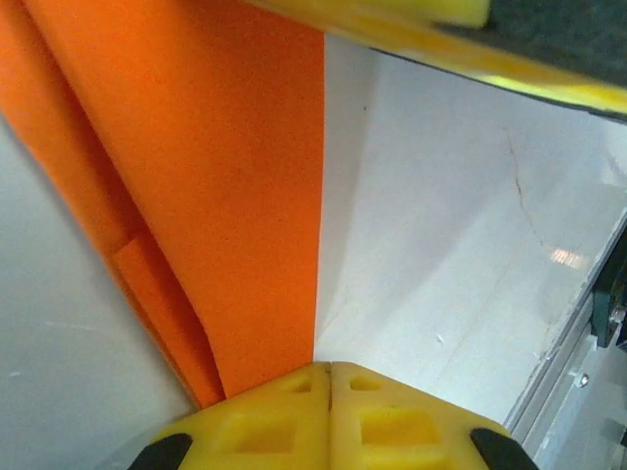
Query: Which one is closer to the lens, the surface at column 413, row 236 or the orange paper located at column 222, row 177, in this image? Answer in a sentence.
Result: Of the two, the surface at column 413, row 236 and the orange paper located at column 222, row 177, the one nearest the camera is the orange paper located at column 222, row 177.
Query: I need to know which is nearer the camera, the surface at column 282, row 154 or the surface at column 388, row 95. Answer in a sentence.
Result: In this photo, of the surface at column 282, row 154 and the surface at column 388, row 95, the one closer to the camera is the surface at column 282, row 154.
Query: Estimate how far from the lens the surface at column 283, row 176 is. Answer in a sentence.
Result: The distance between the lens and the surface at column 283, row 176 is 7.1 cm.
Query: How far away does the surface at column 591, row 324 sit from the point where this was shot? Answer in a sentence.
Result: Seen from the camera, the surface at column 591, row 324 lies at a depth of 30.2 cm.
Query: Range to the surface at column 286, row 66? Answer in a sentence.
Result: The camera's distance to the surface at column 286, row 66 comes out to 6.4 cm.
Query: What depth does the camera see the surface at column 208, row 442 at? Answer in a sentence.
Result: The surface at column 208, row 442 appears at a camera distance of 6.3 cm.
